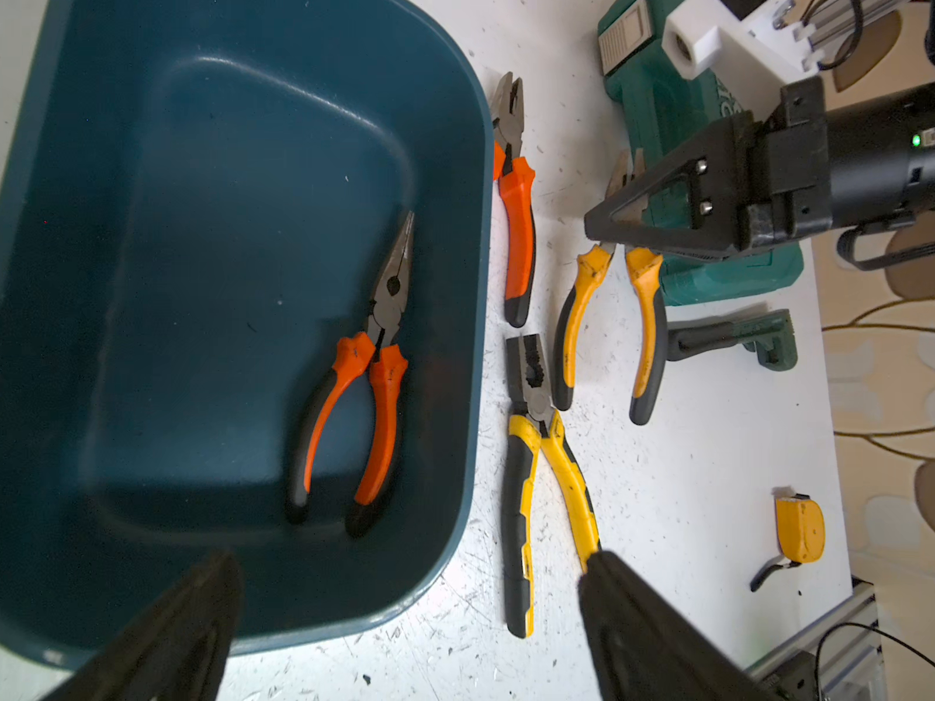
In the eye-in-hand camera, the up/down gap between the gripper's aim and the storage box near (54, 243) is 5.9 cm up.
Compared with the fingertips, the storage box sits off to the side by 11.5 cm left.
The along-axis distance from the fingertips to the storage box works out to 6.4 cm.
